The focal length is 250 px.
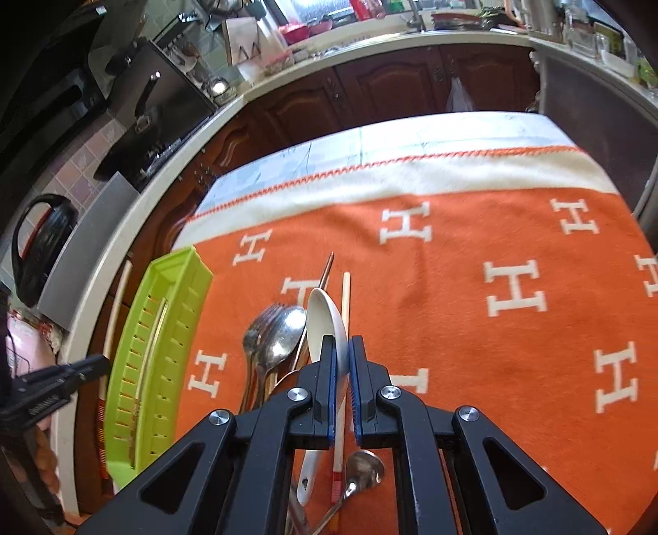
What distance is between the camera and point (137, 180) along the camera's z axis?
47.1cm

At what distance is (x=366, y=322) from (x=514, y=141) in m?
0.302

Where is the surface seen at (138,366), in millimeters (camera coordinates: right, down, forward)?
(-266, 110, 240)

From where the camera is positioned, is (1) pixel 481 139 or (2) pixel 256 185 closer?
(1) pixel 481 139

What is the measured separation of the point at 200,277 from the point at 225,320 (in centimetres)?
6.9

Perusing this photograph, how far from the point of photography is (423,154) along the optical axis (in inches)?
10.49

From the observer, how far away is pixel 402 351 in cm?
16.0

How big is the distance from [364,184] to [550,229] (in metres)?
0.198

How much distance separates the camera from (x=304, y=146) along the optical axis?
15.62 inches

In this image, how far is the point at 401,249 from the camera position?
0.202m

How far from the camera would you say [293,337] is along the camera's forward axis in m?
0.187

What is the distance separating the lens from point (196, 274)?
254 mm

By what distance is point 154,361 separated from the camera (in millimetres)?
184

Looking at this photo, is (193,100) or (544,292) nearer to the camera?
(544,292)

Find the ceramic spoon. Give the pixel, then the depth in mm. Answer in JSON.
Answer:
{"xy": [324, 324], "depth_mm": 145}

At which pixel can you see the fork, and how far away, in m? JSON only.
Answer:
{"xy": [257, 329], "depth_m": 0.195}

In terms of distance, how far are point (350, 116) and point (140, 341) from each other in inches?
36.04

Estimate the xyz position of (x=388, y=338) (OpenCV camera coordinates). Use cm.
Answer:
(3.3, 3.8, 16.9)

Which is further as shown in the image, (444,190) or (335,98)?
(335,98)
